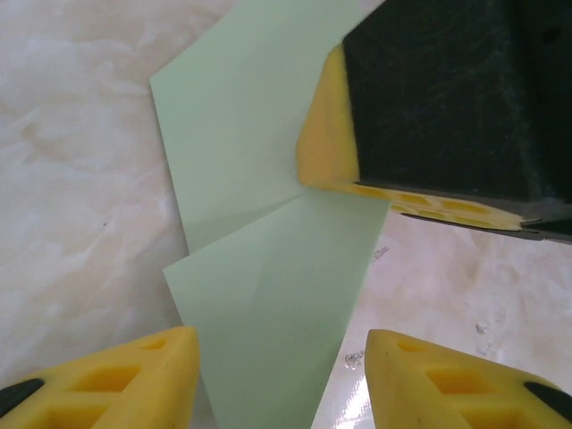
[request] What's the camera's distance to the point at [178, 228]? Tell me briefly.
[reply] Relative to the camera, the point at [178, 228] sits at a depth of 15.3 cm.
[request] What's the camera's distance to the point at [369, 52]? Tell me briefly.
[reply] Relative to the camera, the point at [369, 52] sits at a depth of 7.2 cm.
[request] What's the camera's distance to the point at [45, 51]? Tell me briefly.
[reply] Relative to the camera, the point at [45, 51] sits at a depth of 16.2 cm.
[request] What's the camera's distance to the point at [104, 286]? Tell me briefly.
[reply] Relative to the camera, the point at [104, 286] sits at a depth of 13.5 cm.
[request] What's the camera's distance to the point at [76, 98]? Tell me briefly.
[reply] Relative to the camera, the point at [76, 98] sits at a depth of 15.9 cm.
